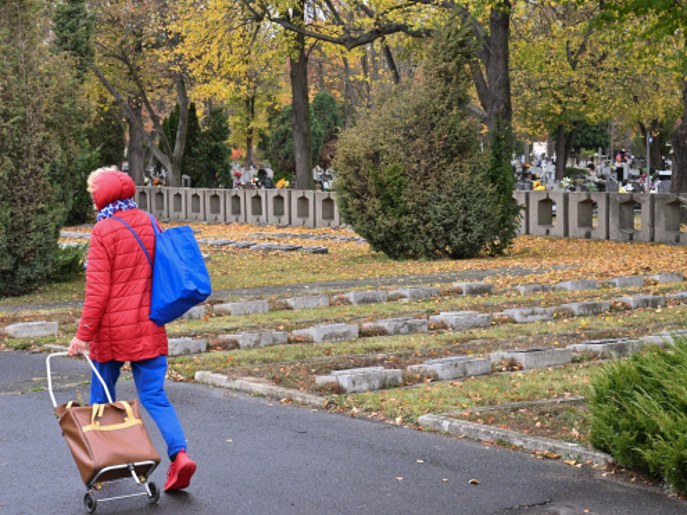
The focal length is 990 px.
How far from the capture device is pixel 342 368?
30.4 ft

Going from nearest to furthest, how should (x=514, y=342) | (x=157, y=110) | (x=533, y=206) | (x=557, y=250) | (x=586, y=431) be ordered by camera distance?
(x=586, y=431), (x=514, y=342), (x=557, y=250), (x=533, y=206), (x=157, y=110)

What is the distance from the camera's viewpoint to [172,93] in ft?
168

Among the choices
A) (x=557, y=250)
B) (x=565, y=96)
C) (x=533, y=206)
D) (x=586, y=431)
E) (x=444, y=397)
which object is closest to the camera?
(x=586, y=431)

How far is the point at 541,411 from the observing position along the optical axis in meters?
7.47

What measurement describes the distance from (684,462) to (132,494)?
3.11 metres

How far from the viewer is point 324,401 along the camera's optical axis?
26.2 ft

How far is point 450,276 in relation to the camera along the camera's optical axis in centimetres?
1709

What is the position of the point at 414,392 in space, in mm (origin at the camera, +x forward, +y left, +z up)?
(8236, -586, -1117)

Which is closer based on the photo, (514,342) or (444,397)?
(444,397)

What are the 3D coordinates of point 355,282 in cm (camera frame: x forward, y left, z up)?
(1678, -21, -42)

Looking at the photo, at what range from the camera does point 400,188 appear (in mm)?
20132

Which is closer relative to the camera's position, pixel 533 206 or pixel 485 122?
pixel 485 122

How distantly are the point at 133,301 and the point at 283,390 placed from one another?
2881 mm

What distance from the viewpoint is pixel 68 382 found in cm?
894

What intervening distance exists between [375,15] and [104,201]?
21637 mm

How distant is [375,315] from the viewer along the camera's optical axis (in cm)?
1273

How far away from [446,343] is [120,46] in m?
29.5

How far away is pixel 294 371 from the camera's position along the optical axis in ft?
29.7

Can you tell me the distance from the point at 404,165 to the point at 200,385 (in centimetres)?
1198

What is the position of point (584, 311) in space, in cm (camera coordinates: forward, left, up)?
(1261, -304, -68)

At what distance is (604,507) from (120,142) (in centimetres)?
4614

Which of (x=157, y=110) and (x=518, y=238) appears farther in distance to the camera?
(x=157, y=110)
